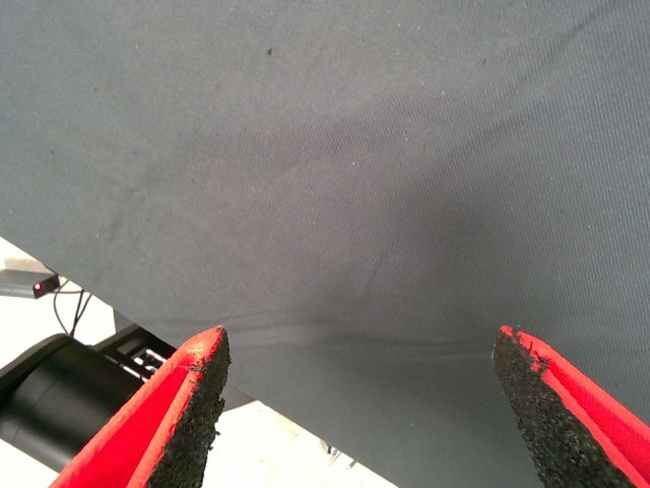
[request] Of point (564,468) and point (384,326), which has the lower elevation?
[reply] point (384,326)
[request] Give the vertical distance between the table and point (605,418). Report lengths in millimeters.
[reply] 98
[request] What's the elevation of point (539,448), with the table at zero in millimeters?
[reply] 92
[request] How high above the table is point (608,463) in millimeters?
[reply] 106
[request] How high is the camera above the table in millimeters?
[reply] 161
